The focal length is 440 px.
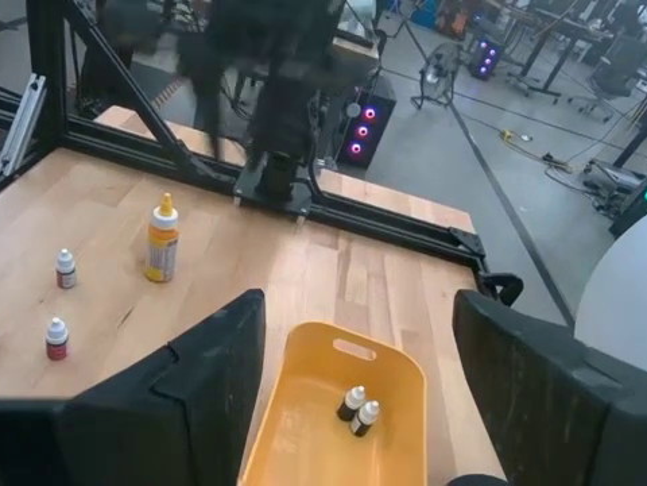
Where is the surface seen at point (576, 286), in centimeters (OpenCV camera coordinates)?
(149.8, 25.9, 262.2)

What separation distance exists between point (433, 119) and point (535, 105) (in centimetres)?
151.4

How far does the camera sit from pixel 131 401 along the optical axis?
5.5cm

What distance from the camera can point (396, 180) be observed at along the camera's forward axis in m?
3.00

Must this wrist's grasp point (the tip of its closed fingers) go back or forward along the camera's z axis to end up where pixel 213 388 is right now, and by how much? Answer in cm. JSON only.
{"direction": "back", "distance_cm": 3.9}

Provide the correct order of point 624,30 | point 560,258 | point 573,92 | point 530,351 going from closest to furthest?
point 530,351, point 560,258, point 624,30, point 573,92

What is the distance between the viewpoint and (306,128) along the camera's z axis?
610 mm

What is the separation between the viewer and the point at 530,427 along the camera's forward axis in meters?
0.07

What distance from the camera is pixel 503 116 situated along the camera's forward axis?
4.71 m

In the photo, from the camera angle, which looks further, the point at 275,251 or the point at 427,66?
the point at 427,66

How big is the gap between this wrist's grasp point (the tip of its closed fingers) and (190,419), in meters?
0.06

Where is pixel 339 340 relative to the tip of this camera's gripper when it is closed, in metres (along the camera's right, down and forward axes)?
(0.009, 0.088, 0.366)

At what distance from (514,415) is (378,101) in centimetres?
274.0

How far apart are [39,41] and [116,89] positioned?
114 millimetres

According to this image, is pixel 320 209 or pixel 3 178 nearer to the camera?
pixel 3 178

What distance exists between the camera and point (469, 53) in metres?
5.02

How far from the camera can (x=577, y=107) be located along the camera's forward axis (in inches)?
185.01

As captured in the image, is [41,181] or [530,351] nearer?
[530,351]

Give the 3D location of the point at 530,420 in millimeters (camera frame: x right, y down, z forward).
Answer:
(35, 30, 74)

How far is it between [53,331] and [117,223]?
221mm

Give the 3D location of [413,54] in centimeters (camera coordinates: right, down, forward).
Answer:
(98.1, -206.8, 479.6)

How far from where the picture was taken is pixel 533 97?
16.192 ft

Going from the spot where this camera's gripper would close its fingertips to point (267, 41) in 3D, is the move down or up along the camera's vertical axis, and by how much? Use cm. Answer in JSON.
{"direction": "up", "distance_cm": 15.4}

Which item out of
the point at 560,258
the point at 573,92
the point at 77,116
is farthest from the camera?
the point at 573,92

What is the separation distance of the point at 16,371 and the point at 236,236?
32.2 cm

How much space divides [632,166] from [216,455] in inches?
200.07

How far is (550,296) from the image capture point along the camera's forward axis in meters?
2.45
